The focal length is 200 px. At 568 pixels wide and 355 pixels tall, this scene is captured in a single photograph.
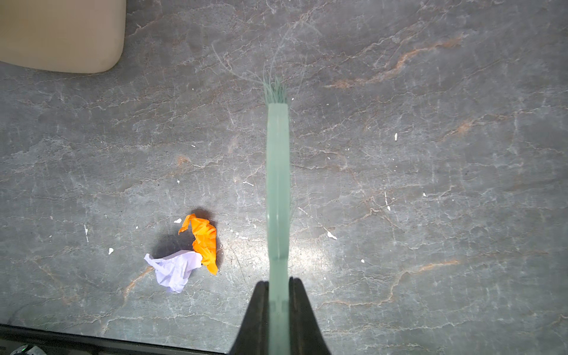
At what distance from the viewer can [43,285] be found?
1.031 feet

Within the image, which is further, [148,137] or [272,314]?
[148,137]

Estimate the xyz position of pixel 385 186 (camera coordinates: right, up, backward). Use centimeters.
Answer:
(14.5, -1.2, -26.8)

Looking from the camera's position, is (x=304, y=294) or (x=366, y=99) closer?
(x=304, y=294)

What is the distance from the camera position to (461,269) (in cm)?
27.0

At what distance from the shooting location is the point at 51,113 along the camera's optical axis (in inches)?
11.36

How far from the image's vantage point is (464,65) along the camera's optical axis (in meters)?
0.249

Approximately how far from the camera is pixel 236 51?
265 millimetres

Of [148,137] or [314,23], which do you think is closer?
[314,23]

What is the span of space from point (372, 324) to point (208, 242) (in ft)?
0.850

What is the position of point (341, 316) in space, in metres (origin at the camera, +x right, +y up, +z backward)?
(0.093, -0.189, -0.287)

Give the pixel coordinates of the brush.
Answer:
[278,169]

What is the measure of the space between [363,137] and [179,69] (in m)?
0.263

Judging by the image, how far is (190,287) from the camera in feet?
0.981

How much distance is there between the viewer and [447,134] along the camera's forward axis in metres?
0.257

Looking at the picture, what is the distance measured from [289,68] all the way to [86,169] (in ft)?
1.058

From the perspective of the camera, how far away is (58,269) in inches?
12.20

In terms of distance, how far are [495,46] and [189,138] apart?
0.407 m
